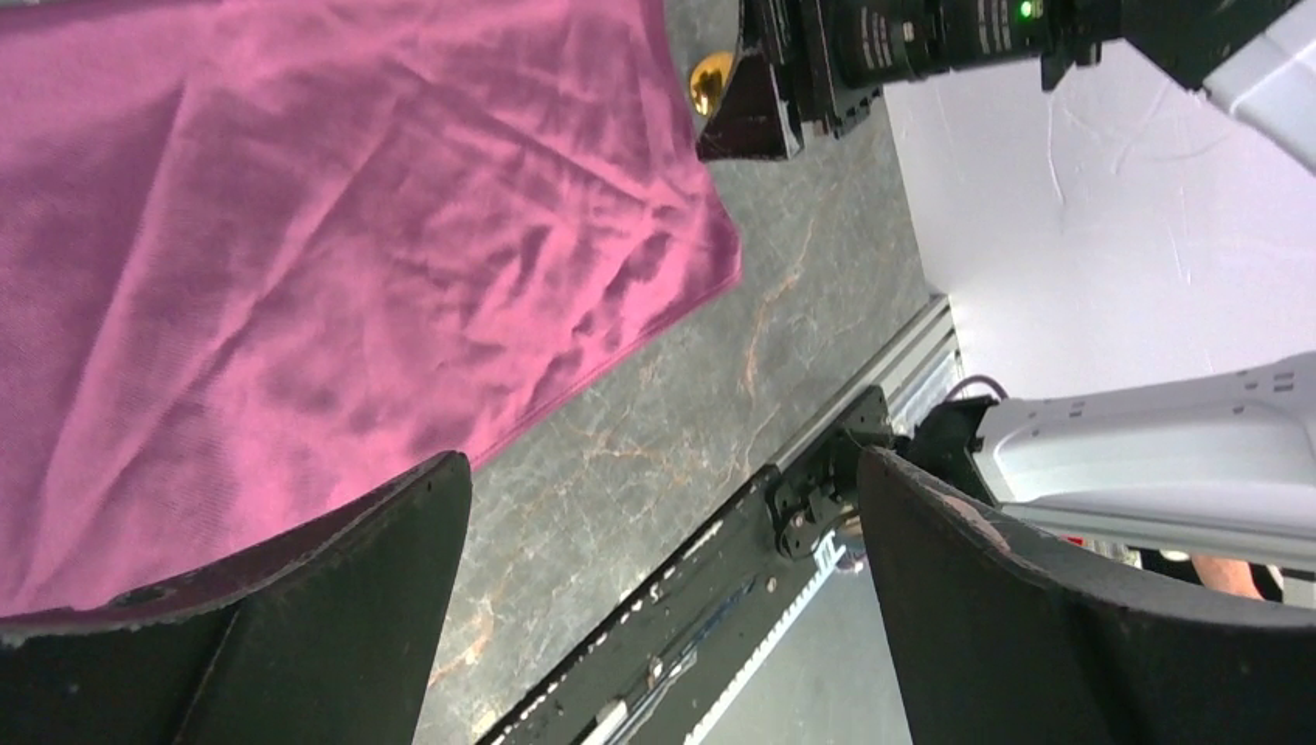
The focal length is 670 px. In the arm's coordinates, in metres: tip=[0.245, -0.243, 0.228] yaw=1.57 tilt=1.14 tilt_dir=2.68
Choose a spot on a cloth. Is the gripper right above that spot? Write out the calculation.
Cloth: pixel (363, 216)
Where the gripper would land: (334, 441)
Offset right in the picture ~ 0.009 m
Offset up in the picture ~ 0.106 m
Picture right, in the arm's axes = (cos(yaw), sin(yaw)) = (cos(1.57), sin(1.57)) = (0.001, 1.000)
Picture up, in the arm's axes = (-sin(yaw), cos(yaw)) = (-1.000, 0.001)
Move = offset right * picture right + offset up * picture up = 0.009 * (0.001, 1.000) + 0.106 * (-1.000, 0.001) = (-0.106, 0.009) m
Goal = tip + move = (0.245, -0.243) + (-0.106, 0.009) = (0.139, -0.234) m
Length of the move = sqrt((-0.106)**2 + 0.009**2) = 0.106 m
Lined up (within 0.02 m)? 0.106 >= 0.02, so no
